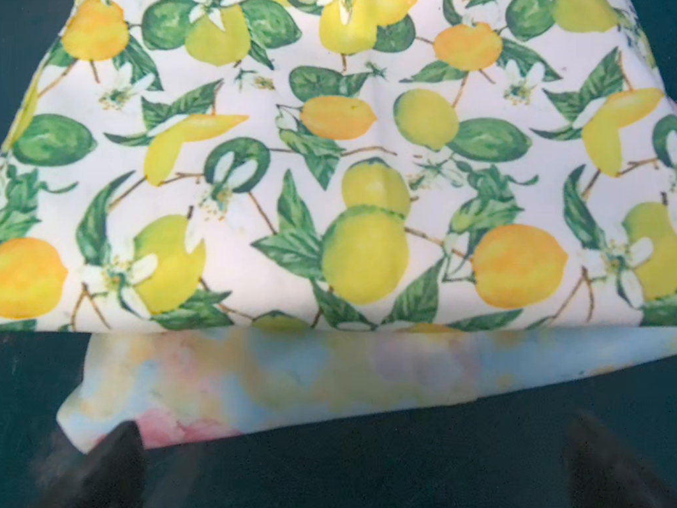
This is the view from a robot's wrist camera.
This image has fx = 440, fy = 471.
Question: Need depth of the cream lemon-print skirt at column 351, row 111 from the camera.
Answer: 13.8 centimetres or so.

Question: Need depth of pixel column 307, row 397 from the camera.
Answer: 13.9 centimetres or so.

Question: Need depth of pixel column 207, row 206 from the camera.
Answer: 12.0 centimetres or so.

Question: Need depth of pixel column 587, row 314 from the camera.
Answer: 11.7 centimetres or so.

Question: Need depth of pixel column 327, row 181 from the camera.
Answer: 12.4 centimetres or so.

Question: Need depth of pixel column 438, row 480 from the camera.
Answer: 15.3 centimetres or so.

